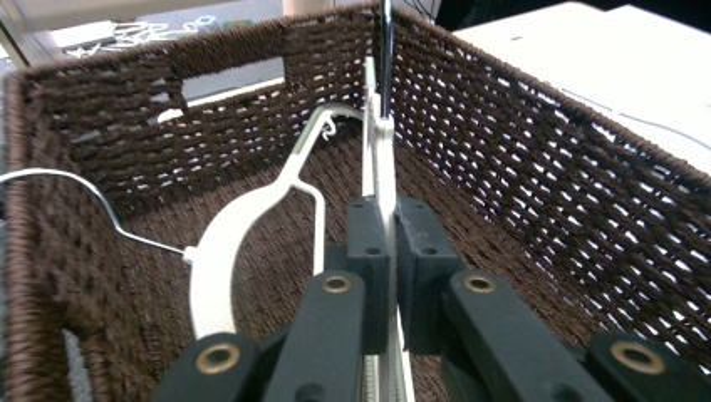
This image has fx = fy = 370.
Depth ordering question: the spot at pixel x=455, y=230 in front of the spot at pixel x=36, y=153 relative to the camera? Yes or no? No.
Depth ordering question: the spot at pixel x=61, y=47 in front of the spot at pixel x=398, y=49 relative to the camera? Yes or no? No.
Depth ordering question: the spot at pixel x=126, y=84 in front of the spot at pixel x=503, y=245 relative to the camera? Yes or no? Yes.
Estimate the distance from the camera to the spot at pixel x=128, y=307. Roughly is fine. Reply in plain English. Maybe 0.21 metres.
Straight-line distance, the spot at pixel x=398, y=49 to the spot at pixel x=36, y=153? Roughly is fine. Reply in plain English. Somewhere around 0.25 metres.
